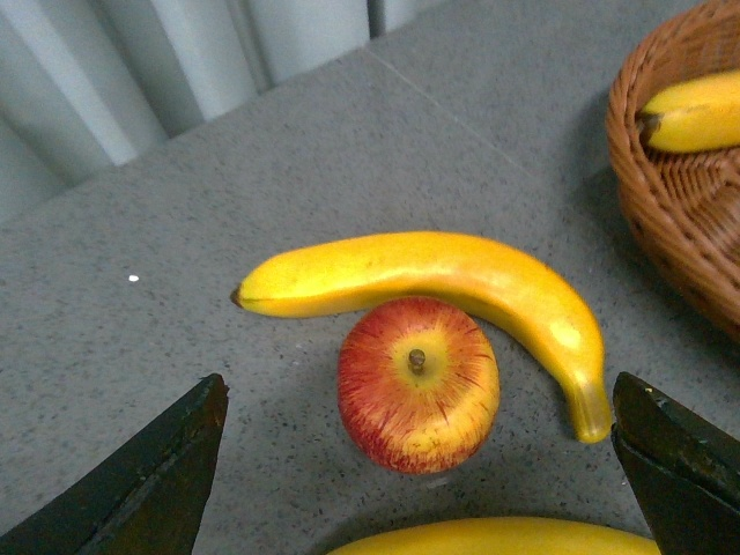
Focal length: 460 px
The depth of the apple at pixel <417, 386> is 17 cm.
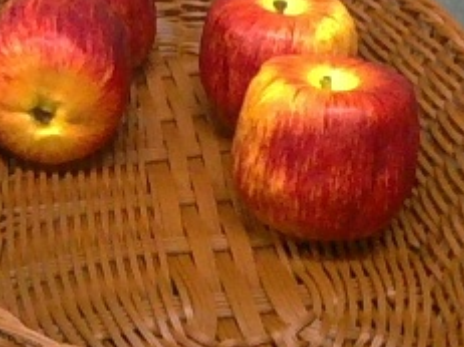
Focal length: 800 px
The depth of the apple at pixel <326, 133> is 27 cm.
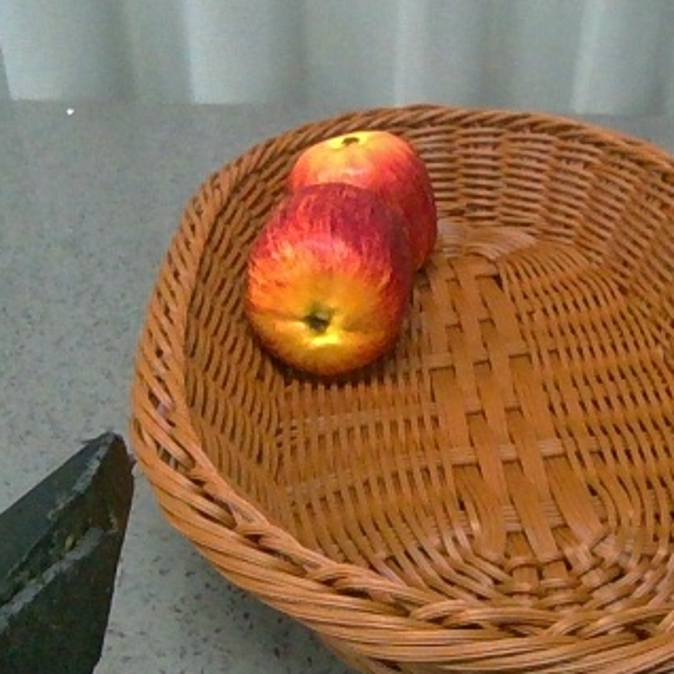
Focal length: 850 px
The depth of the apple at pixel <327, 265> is 31 cm.
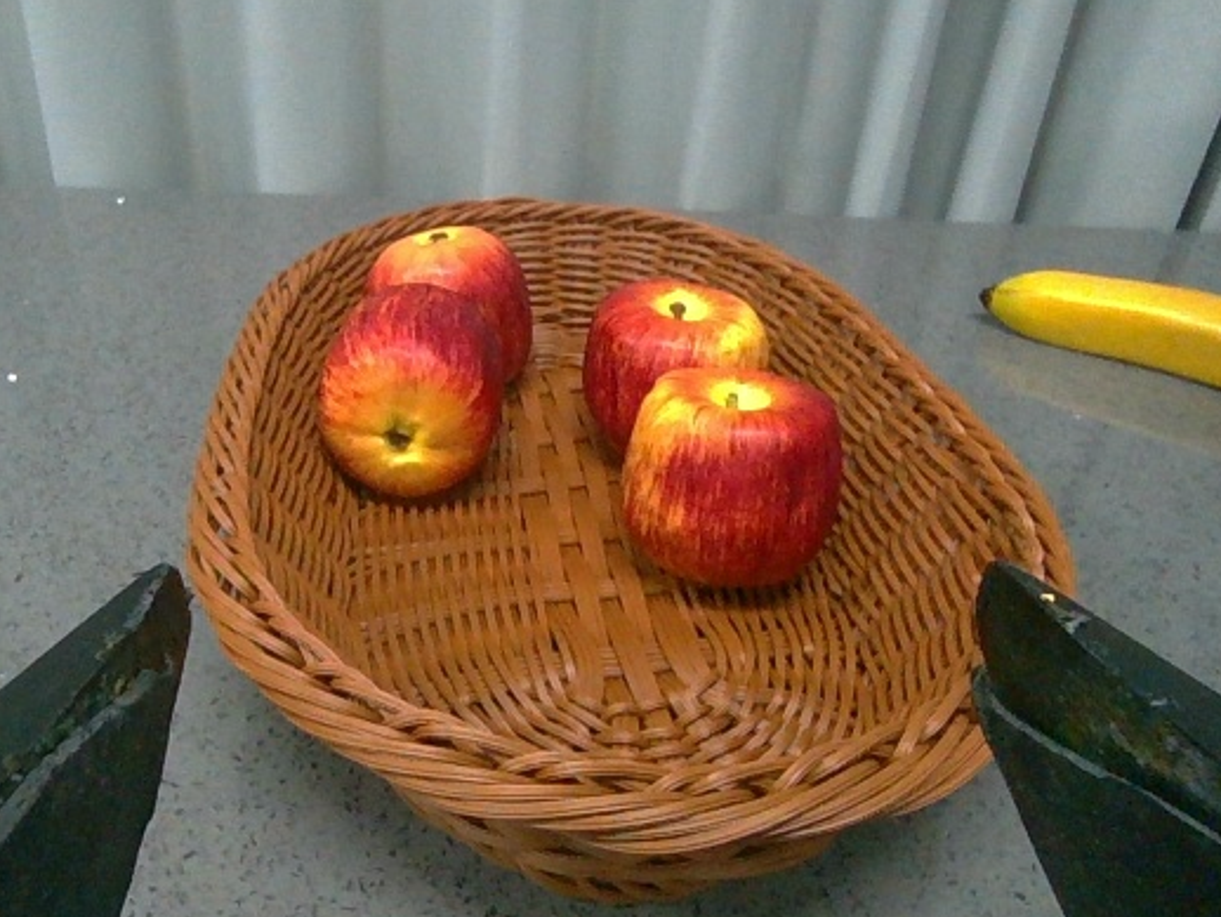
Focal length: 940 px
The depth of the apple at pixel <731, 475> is 27 cm.
